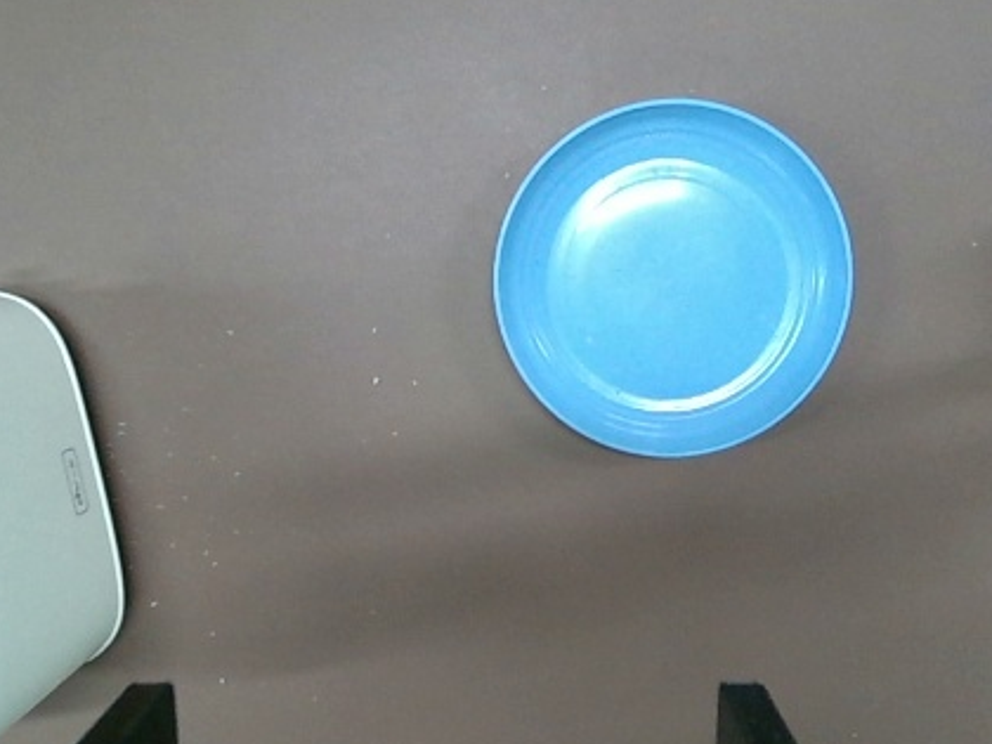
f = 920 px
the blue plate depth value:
52.5 cm
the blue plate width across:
19.9 cm
